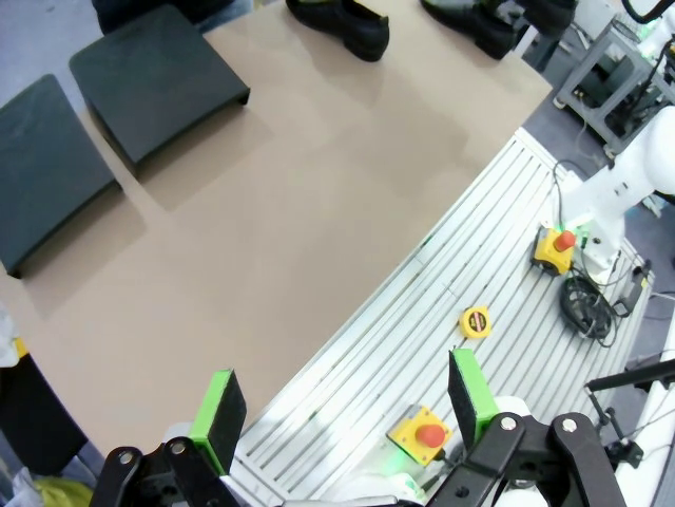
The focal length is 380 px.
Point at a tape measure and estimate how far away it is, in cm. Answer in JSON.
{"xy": [475, 322], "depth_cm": 68.9}
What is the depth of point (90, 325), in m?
0.446
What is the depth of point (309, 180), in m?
0.583
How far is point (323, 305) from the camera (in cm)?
52.1
